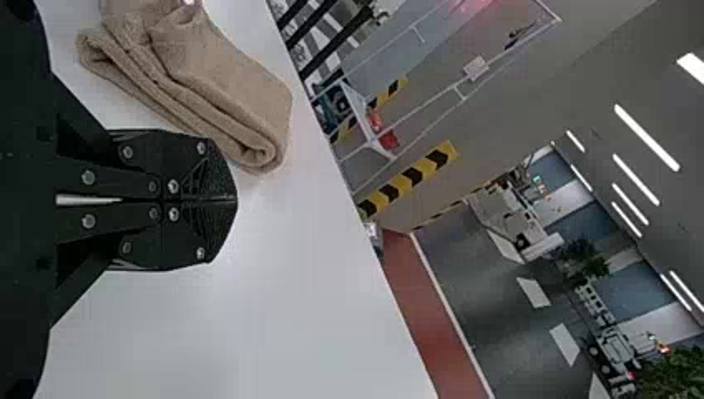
- extra camera distance the surface at (542, 187) compared to the surface at (424, 301): 7.99 meters
- range the surface at (440, 78) to the surface at (498, 20): 0.46 meters
- extra depth of the surface at (590, 339) over the surface at (391, 170): 6.04 meters
- range to the surface at (498, 20): 2.15 meters
- closest between the surface at (278, 142) and the surface at (440, 78): the surface at (278, 142)
